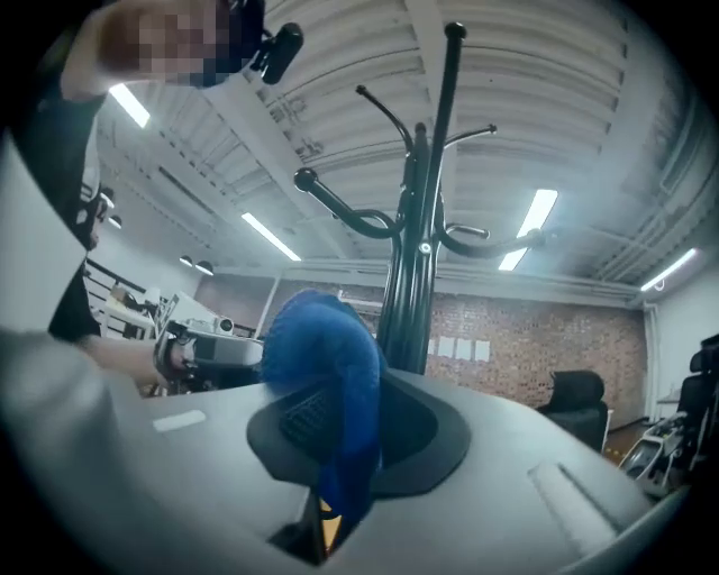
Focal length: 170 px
The surface at (465, 217) is at a depth of 186 cm.
The distance from the camera to the surface at (490, 325) comes out to 226 cm.
The z-distance from the camera to the surface at (436, 361) is 234 cm.
The depth of the surface at (276, 162) is 140 cm.
Depth-wise, of the surface at (430, 246) and the surface at (478, 345), the nearer is the surface at (430, 246).
The depth of the surface at (299, 283) is 382 cm.
